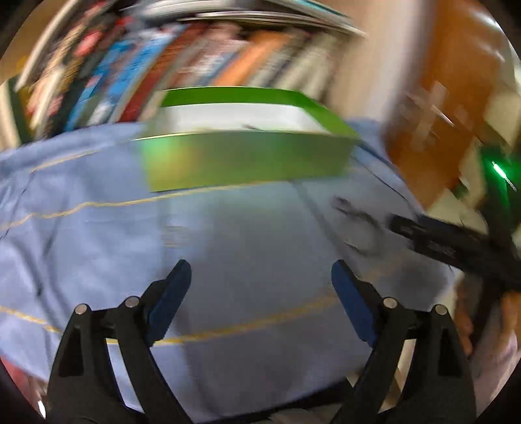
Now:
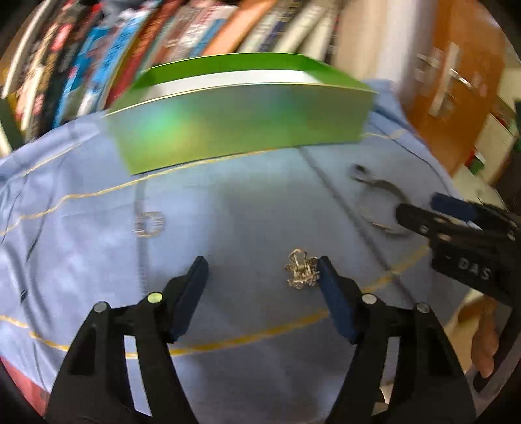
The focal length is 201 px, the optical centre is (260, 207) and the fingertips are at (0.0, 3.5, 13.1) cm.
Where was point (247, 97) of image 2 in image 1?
[253, 141]
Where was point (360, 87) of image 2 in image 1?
[345, 133]
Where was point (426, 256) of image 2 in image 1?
[395, 270]
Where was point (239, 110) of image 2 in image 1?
[249, 151]
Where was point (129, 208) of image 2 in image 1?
[155, 221]
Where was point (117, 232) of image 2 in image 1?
[143, 240]
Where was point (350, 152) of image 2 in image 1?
[335, 186]
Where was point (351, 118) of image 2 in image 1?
[336, 158]
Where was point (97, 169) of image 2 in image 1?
[117, 181]
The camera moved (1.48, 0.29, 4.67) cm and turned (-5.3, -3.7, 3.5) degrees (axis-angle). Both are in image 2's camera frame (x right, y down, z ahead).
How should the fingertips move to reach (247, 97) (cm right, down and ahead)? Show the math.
Match in image 1: (253, 141)
Lens distortion: too large to triangulate
Depth ≈ 14.9 cm
Right of the camera ≈ -1.1 cm
Down from the camera ≈ -9.1 cm
Offset = (right, down, depth) - fingertips = (-1.1, -9.1, 14.9) - (0.0, 3.5, 13.1) = (-1.1, -12.6, 1.8) cm
Between the fingers? no
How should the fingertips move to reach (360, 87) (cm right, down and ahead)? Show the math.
Match in image 1: (345, 133)
Lens distortion: too large to triangulate
Depth ≈ 19.1 cm
Right of the camera ≈ 12.2 cm
Down from the camera ≈ -14.6 cm
Offset = (right, down, depth) - fingertips = (12.2, -14.6, 19.1) - (0.0, 3.5, 13.1) = (12.2, -18.1, 6.0) cm
Between the fingers? no
